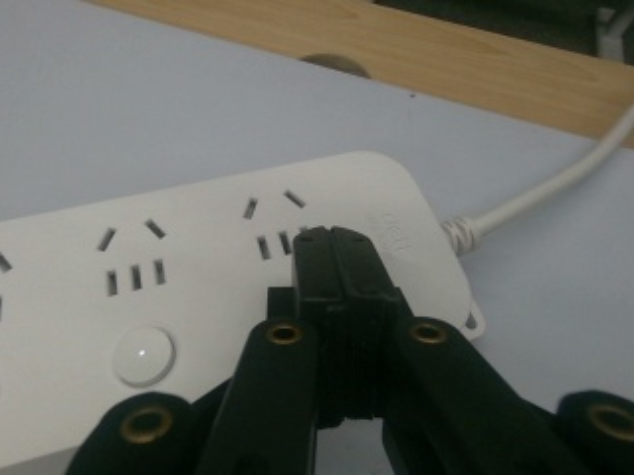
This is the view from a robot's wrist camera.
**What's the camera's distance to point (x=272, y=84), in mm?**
About 210 mm.

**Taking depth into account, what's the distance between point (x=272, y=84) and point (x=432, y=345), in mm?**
It's about 174 mm.

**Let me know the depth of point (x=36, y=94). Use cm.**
The camera is 19.4 cm from point (x=36, y=94).

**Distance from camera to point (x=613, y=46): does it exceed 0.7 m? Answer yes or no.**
Yes.

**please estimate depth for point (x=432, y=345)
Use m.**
Close to 0.067 m.

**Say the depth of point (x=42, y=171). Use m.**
Around 0.170 m.

